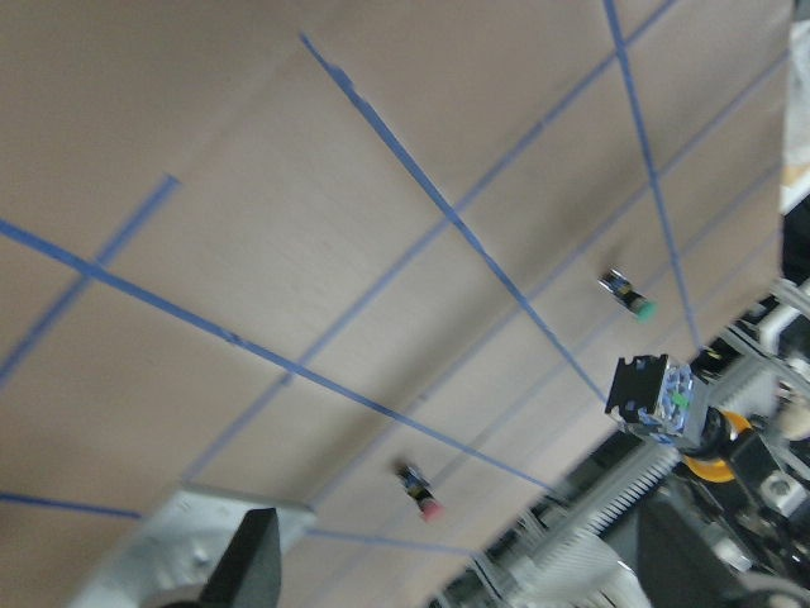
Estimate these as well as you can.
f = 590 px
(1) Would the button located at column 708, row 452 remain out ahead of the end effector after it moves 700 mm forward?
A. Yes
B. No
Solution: B
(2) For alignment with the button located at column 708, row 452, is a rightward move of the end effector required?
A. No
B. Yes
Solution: B
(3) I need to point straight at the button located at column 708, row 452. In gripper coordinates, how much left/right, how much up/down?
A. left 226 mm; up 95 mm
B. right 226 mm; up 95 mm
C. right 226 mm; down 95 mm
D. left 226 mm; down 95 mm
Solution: C
